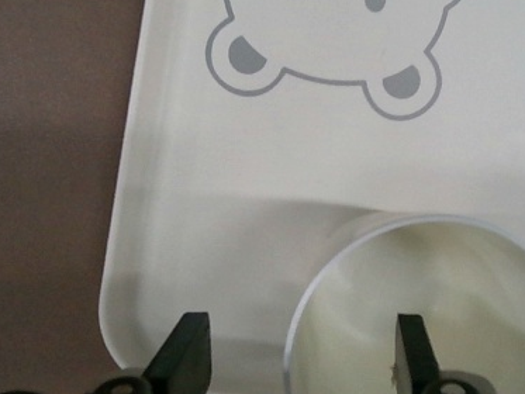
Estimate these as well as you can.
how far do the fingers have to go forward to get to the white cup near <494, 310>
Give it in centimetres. 3.9 centimetres.
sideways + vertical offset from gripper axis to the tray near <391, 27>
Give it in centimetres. Right: 3.3 centimetres, up: 10.8 centimetres.
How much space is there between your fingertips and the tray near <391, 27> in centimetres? 12.9 centimetres.
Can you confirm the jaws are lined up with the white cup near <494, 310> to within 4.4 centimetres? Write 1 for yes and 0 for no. 0
